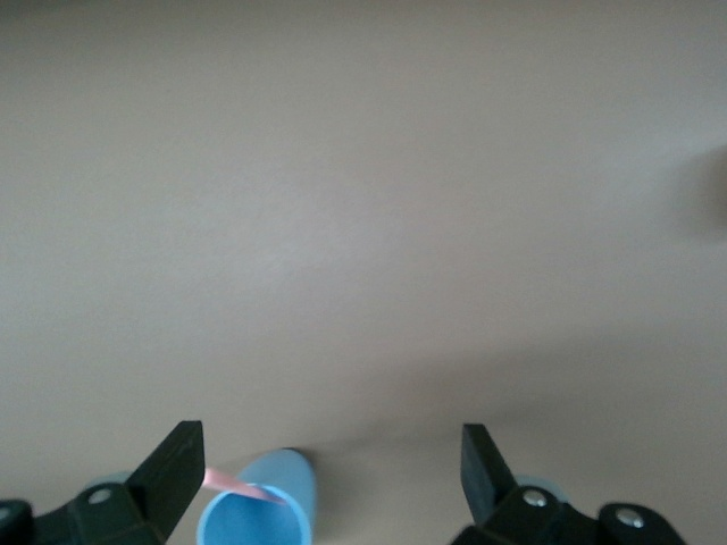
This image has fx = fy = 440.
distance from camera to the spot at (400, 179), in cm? Close to 41.8 centimeters.
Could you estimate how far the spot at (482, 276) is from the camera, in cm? That's 41.2 centimeters.
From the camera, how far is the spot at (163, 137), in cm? It's about 42.5 centimeters away.
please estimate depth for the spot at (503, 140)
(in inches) The spot at (503, 140) sits about 16.4 inches away.
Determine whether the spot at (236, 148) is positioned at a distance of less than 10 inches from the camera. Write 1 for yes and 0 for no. 0
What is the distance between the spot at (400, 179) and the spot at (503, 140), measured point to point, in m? Roughly 0.106 meters in a straight line.
